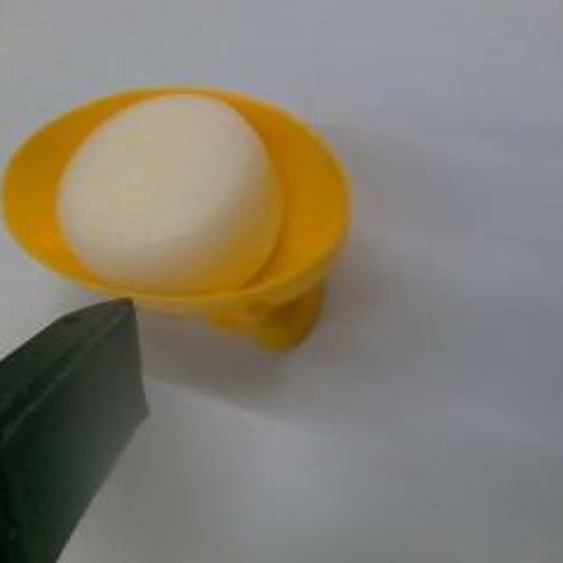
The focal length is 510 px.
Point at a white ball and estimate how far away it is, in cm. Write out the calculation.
Location: (167, 205)
Edge pixels: (59, 194), (280, 194)
Span in the image = 280 - 59 = 221 px
Actual span ≈ 6.8 cm
Distance from the camera = focal length · actual span / span in the image = 510 · 6.8 / 221 = 15.7 cm
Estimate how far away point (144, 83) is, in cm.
26.8
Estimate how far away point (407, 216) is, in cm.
19.8
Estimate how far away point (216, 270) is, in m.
0.14
